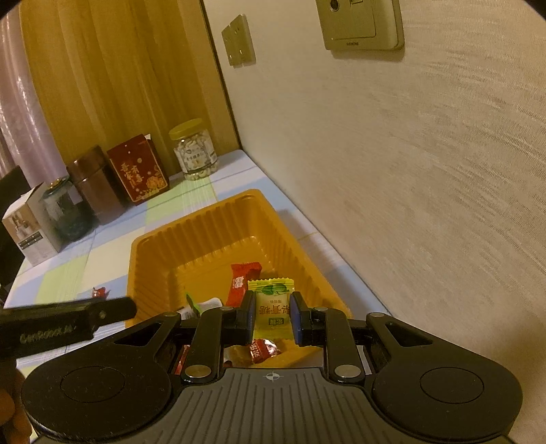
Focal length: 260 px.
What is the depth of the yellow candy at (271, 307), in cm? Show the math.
Real size: about 3.4 cm
Edge pixels: (271, 278), (272, 340)
Size in pixels = sqrt((272 - 271)^2 + (340 - 278)^2) = 62 px
Distance from the camera = focal length * real size / size in pixels = 260 * 3.4 / 62 = 14.3 cm
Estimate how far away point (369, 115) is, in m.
0.17
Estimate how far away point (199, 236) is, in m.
0.38
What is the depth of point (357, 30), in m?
0.12
